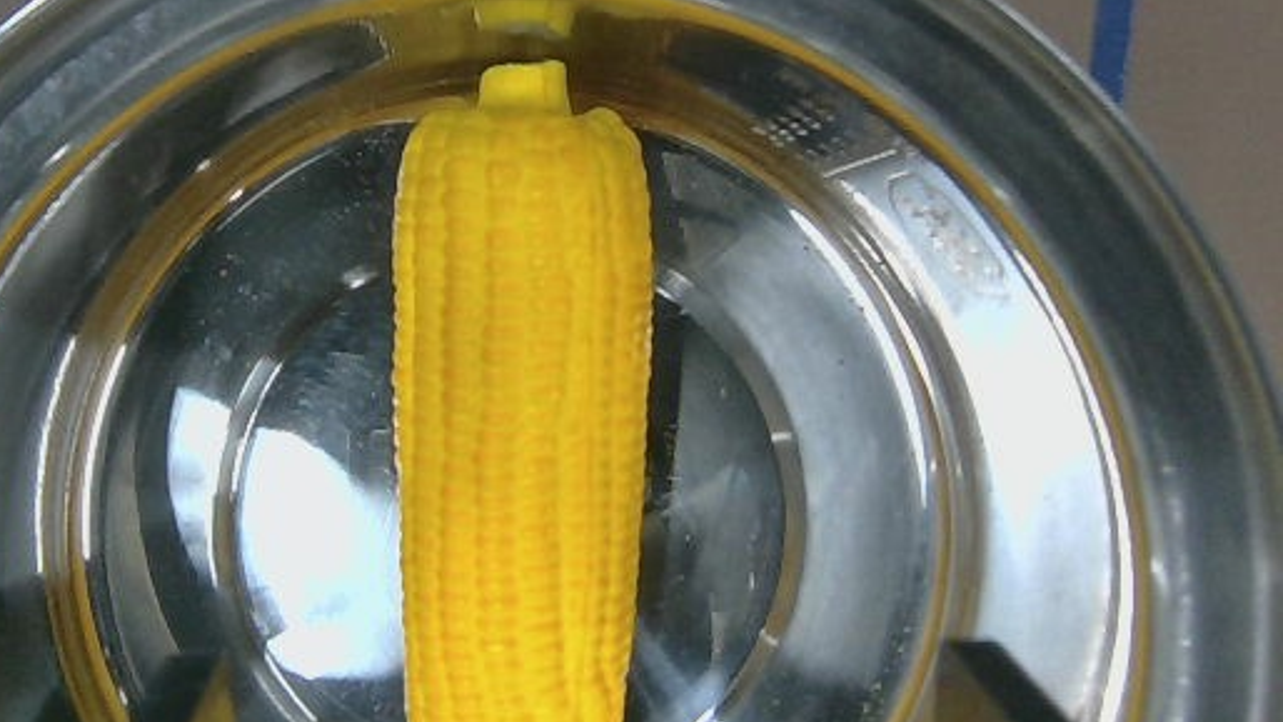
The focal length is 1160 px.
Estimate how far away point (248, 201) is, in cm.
24.2
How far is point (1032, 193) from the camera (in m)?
0.178
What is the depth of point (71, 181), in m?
0.187
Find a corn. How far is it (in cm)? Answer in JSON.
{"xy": [520, 201], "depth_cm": 20.5}
